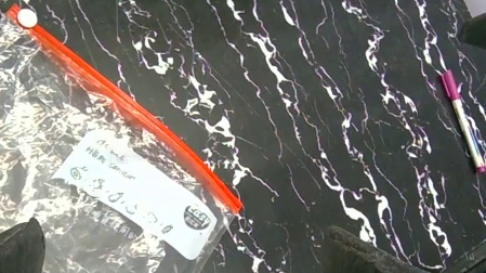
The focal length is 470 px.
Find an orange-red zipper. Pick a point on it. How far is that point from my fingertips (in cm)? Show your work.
Where the fingertips would meet: pixel (179, 233), depth ~ 14.9 cm
Orange-red zipper: pixel (103, 86), depth ~ 40.8 cm
Forward = object depth - fingertip depth = 40.8 - 14.9 = 25.9 cm
Right of the fingertips ~ -6.9 cm
Down from the fingertips ~ -9.6 cm
Distance = sqrt(forward**2 + right**2 + down**2) = sqrt(25.9**2 + (-6.9)**2 + (-9.6)**2) = 28.5 cm
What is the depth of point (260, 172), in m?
0.47
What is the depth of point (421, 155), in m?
0.57
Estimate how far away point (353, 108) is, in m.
0.54
